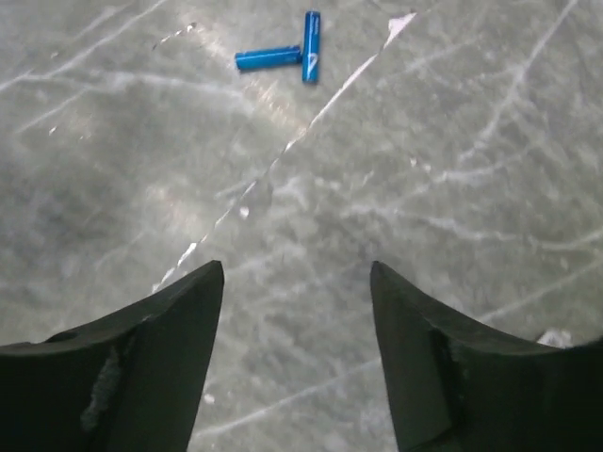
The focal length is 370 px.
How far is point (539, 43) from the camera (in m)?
0.24
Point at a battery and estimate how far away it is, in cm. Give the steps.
Position in the image: (265, 58)
Opposite edges: (236, 62), (300, 54)
Span in the image = √((300 − 236)² + (62 − 54)²) = 64 px
Physical span ≈ 4.2 cm
Depth = focal length × physical span / span in the image = 370 × 4.2 / 64 = 24.3 cm
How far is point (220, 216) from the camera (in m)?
0.26
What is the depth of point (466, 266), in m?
0.26
